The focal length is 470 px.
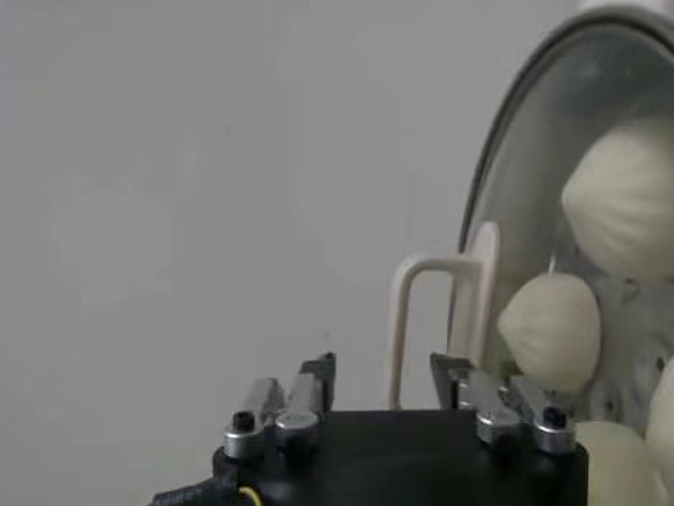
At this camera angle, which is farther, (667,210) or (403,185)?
(403,185)

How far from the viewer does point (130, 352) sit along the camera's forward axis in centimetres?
54.9

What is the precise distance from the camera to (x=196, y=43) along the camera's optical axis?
1.733ft

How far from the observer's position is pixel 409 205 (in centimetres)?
53.8

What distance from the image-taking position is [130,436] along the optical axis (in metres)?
0.556

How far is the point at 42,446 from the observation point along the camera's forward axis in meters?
0.558

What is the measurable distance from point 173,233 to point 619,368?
0.454 metres

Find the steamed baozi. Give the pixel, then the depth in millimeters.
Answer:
[643,199], 204 millimeters

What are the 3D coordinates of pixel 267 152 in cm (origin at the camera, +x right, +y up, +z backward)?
(-7.7, 11.3, -53.6)

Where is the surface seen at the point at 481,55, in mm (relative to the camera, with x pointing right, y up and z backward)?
(167, 227, -531)

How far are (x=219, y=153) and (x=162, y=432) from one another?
1.080 ft

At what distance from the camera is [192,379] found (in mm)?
551

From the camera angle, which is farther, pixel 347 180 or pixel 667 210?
pixel 347 180

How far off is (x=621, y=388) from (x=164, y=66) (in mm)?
528

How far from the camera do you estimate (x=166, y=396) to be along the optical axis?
0.552 meters

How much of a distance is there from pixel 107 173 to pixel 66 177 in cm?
4.6

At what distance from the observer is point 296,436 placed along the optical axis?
5.81 inches

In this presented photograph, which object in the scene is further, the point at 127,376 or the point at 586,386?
the point at 127,376
